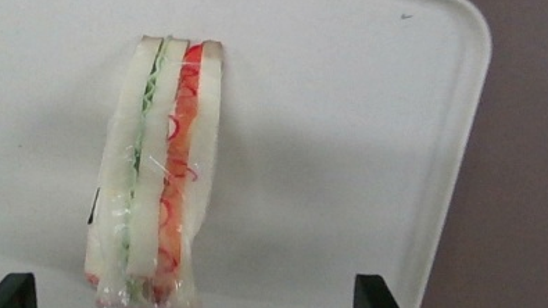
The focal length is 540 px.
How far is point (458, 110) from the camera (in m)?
0.32
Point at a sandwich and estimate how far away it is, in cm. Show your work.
Pixel: (156, 187)
Edge pixels: (99, 177), (210, 192)
Apparent size = √((210 - 99)² + (192 - 177)²) = 112 px
Real size ≈ 5.0 cm
Depth = focal length · real size / apparent size = 540 · 5.0 / 112 = 24.1 cm
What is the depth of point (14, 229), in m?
0.30
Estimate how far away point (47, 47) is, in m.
0.29
